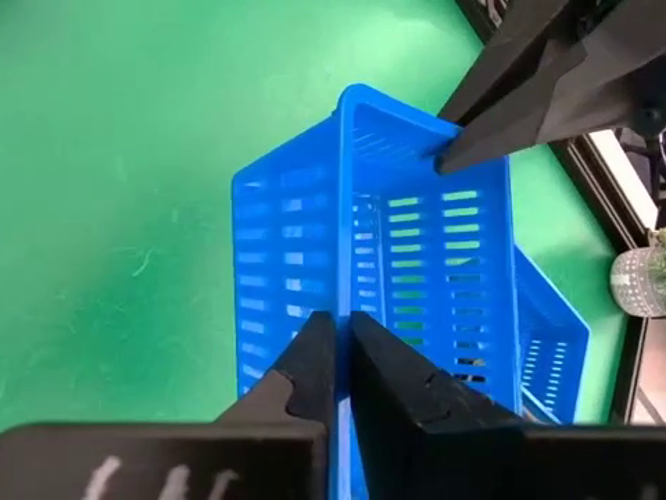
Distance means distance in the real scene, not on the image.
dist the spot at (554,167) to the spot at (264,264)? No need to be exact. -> 57 cm
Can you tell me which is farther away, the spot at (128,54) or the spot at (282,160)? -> the spot at (128,54)
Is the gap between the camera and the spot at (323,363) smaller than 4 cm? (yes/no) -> no
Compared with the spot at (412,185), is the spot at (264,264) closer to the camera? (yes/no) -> yes
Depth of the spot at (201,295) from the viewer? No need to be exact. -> 29 cm
